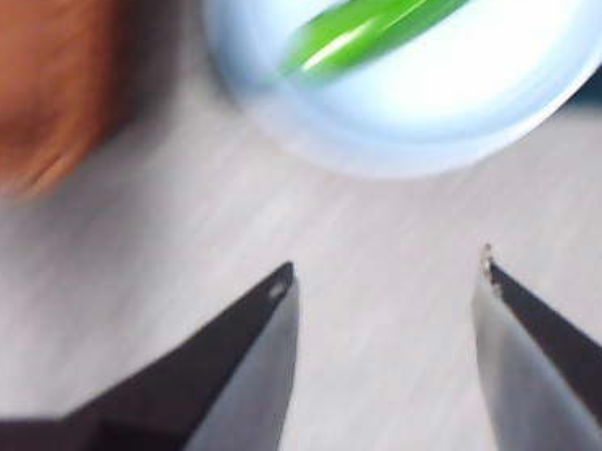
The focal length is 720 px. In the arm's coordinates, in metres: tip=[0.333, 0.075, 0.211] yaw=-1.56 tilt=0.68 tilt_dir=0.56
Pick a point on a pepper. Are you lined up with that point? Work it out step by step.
Pepper: pixel (377, 21)
Spot straight below the gripper: (562, 283)
Gap right in the image ≈ -0.071 m
Gap up in the image ≈ 0.114 m
Image right, in the arm's axes = (cos(yaw), sin(yaw)) = (cos(-1.56), sin(-1.56)) = (0.011, -1.000)
Image up, in the arm's axes = (-sin(yaw), cos(yaw)) = (1.000, 0.011)
Move = gap right · image right + gap up · image up = -0.071 · (0.011, -1.000) + 0.114 · (1.000, 0.011) = (0.113, 0.072) m
Goal = tip + move = (0.333, 0.075) + (0.113, 0.072) = (0.446, 0.147) m
Length of the move = √(0.113² + 0.072²) = 0.134 m
Lined up (within 0.02 m)? 0.134 ≥ 0.02, so no
